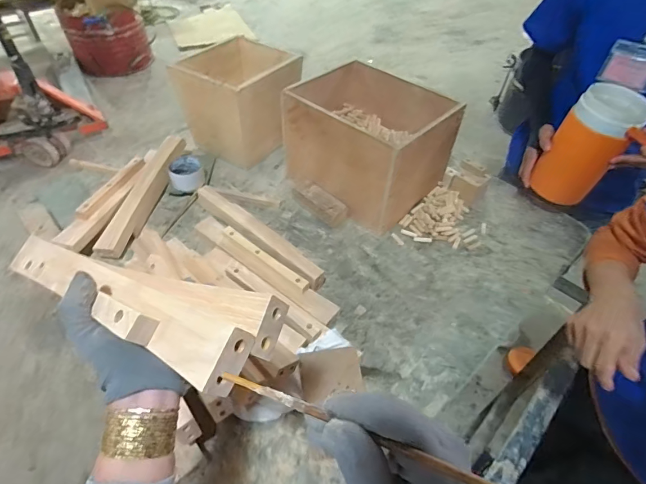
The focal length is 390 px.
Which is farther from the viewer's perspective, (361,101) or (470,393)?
(470,393)

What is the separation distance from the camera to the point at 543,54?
3.486 ft

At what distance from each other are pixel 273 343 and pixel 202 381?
0.066 metres

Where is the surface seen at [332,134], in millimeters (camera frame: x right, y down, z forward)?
(21, -231, 834)

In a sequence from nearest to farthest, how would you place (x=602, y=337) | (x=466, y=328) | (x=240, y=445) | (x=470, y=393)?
(x=602, y=337) → (x=240, y=445) → (x=466, y=328) → (x=470, y=393)

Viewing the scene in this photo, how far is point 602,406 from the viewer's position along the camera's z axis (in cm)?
62.6

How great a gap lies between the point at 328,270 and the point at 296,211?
0.192 m

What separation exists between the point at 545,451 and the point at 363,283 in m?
0.508

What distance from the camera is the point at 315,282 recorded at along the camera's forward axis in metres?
0.765

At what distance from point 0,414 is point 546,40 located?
6.875 feet

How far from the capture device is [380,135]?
1.027 meters

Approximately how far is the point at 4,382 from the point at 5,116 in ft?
5.216

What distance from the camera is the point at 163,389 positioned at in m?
0.309

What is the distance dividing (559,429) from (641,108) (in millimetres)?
660

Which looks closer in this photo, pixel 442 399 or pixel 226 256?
pixel 442 399

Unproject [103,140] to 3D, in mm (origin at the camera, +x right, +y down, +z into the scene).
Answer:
(-1431, -659, 2541)

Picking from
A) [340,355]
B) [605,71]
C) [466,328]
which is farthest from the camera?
[605,71]

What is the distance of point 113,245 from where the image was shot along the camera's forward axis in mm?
805

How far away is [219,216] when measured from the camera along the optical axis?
91.0 cm

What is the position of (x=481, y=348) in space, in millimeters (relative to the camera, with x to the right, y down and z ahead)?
(289, 194, 709)

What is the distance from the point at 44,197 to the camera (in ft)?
3.131

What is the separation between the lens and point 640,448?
21.68 inches
